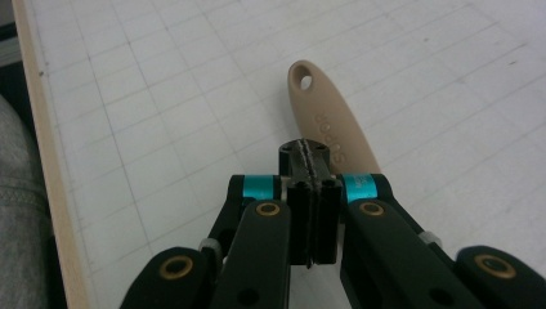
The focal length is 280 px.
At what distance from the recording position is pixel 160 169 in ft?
0.418

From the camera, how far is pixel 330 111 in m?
0.105

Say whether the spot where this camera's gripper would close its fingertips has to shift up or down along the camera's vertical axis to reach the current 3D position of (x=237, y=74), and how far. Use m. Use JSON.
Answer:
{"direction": "up", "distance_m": 0.050}

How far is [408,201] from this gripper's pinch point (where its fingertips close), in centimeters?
4.9

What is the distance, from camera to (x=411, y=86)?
142 mm

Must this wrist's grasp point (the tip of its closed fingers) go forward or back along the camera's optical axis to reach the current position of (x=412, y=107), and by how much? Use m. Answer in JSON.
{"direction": "forward", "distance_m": 0.024}

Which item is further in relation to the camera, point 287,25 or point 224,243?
point 287,25

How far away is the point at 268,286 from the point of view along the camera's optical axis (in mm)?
45

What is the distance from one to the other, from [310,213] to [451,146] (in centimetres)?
9.2

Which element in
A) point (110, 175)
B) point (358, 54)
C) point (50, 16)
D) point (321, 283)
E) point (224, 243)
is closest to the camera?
point (224, 243)

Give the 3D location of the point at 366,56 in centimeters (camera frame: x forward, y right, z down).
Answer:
(15.2, 5.1, -5.4)

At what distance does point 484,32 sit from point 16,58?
0.288 metres

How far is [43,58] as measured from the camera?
0.164 m

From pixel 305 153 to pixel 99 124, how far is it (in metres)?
0.113

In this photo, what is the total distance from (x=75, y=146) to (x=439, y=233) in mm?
168

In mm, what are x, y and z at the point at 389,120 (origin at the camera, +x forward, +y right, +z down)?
(133, 56, -16)

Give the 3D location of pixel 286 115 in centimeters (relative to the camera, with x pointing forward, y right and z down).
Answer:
(13.7, 0.7, -1.9)

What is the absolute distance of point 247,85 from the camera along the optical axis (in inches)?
5.77

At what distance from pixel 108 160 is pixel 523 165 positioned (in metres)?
0.186

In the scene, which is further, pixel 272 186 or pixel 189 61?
pixel 189 61

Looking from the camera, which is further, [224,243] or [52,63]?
[52,63]

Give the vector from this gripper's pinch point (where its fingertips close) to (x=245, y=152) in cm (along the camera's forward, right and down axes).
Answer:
(1.7, -2.1, -0.7)

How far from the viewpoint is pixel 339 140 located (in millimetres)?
98

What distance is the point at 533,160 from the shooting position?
0.398 ft

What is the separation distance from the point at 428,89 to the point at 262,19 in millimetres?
102

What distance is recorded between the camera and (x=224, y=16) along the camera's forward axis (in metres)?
0.172

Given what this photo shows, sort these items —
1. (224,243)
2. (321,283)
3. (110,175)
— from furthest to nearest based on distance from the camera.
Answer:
(110,175) > (321,283) > (224,243)
